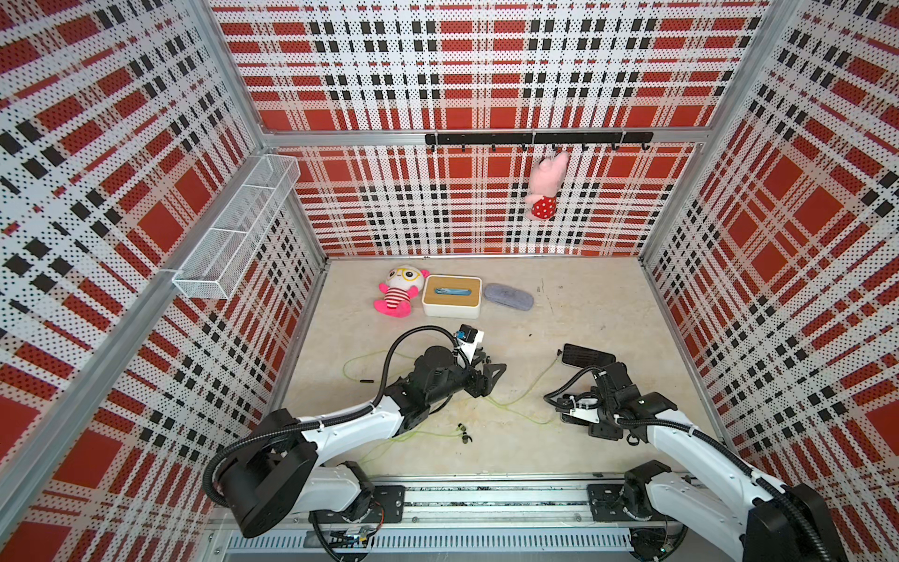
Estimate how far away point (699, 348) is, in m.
1.00
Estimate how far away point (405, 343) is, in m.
0.72
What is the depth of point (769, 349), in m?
0.76
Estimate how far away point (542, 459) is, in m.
0.81
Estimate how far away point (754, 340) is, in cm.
80.3
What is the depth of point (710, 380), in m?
0.96
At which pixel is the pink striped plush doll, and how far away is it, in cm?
(404, 282), 107.0 cm
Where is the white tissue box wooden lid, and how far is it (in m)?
(453, 291), 1.100 m
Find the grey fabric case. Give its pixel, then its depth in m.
(497, 293), 1.089 m
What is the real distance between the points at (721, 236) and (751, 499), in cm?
70.3
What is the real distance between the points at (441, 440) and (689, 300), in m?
0.83
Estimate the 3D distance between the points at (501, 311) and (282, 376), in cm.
67.8
